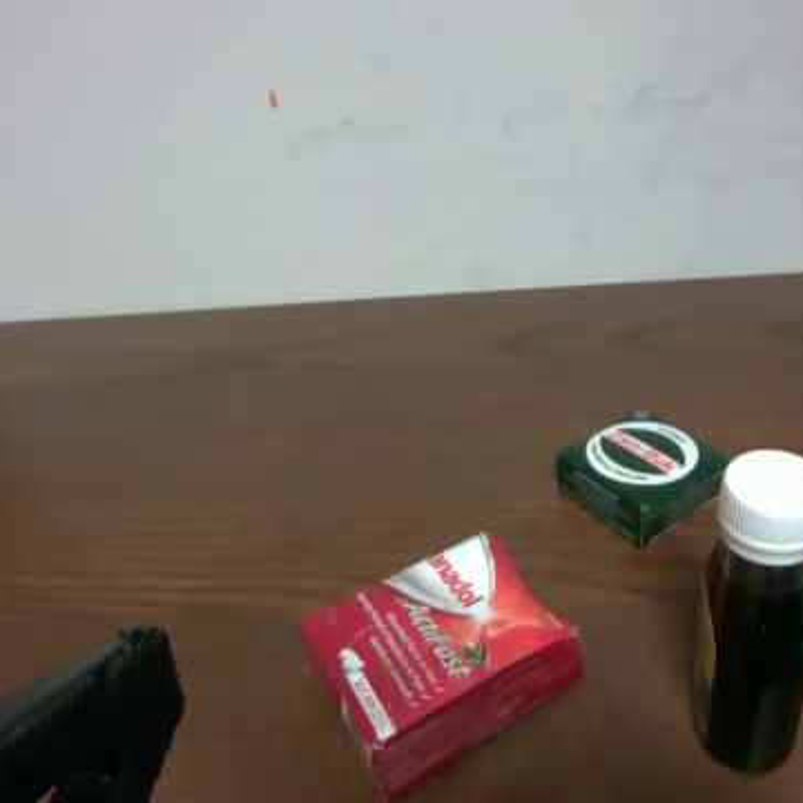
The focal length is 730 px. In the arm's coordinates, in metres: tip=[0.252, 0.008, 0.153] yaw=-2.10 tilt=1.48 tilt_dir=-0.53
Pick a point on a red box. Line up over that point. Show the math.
Red box: pixel (442, 659)
Going straight down, the gripper lands: below the image
Offset right in the image ≈ -0.029 m
Offset up in the image ≈ 0.111 m
Image right, in the arm's axes = (cos(yaw), sin(yaw)) = (cos(-2.10), sin(-2.10)) = (-0.505, -0.863)
Image up, in the arm's axes = (-sin(yaw), cos(yaw)) = (0.863, -0.505)
Move = offset right * image right + offset up * image up = -0.029 * (-0.505, -0.863) + 0.111 * (0.863, -0.505) = (0.110, -0.031) m
Goal = tip + move = (0.252, 0.008) + (0.110, -0.031) = (0.362, -0.023) m
Distance to move = sqrt(0.110^2 + (-0.031)^2) = 0.114 m
Already lined up (within 0.02 m)? 0.114 >= 0.02, so no
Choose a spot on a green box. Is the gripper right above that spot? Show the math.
Green box: pixel (636, 473)
Going straight down, the gripper lands: below the image
Offset right in the image ≈ 0.058 m
Offset up in the image ≈ 0.223 m
Image right, in the arm's axes = (cos(yaw), sin(yaw)) = (cos(-2.10), sin(-2.10)) = (-0.505, -0.863)
Image up, in the arm's axes = (-sin(yaw), cos(yaw)) = (0.863, -0.505)
Move = offset right * image right + offset up * image up = 0.058 * (-0.505, -0.863) + 0.223 * (0.863, -0.505) = (0.163, -0.163) m
Goal = tip + move = (0.252, 0.008) + (0.163, -0.163) = (0.415, -0.155) m
Distance to move = sqrt(0.163^2 + (-0.163)^2) = 0.231 m
Lined up (within 0.02 m)? 0.231 >= 0.02, so no
